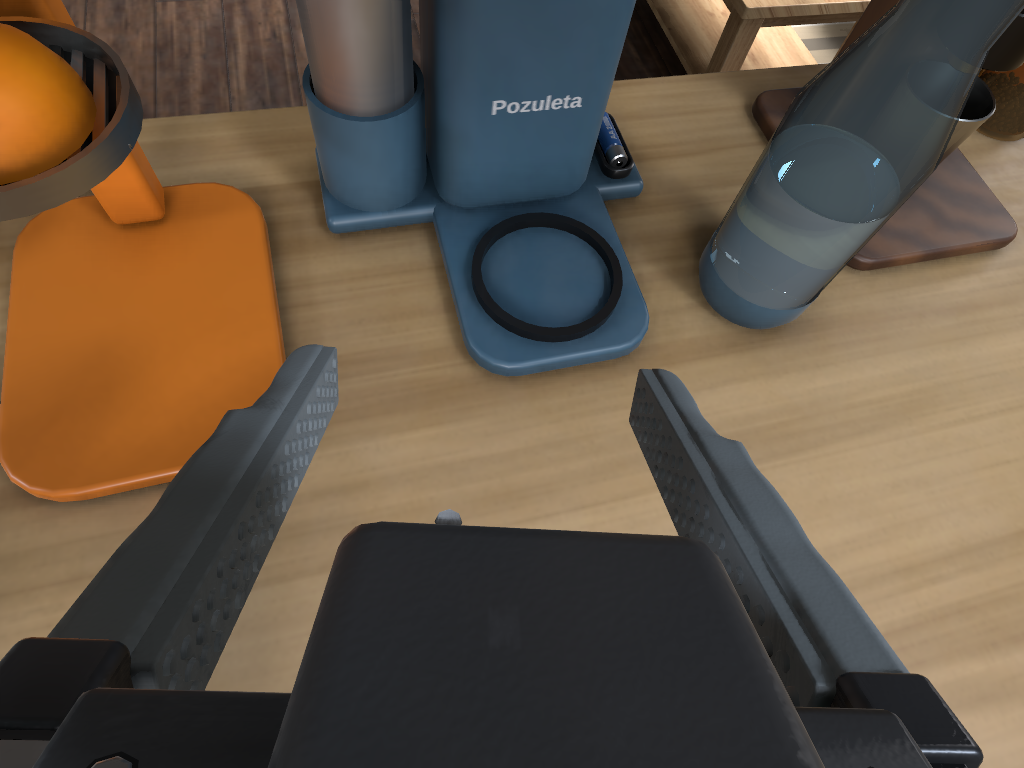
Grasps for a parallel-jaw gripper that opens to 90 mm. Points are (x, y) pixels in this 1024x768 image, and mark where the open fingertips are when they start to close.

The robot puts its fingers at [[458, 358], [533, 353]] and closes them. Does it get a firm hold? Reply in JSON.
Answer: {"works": false, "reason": "misses"}

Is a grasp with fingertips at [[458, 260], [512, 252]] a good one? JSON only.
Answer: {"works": true}

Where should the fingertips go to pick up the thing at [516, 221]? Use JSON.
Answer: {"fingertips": [[591, 287], [634, 298]]}

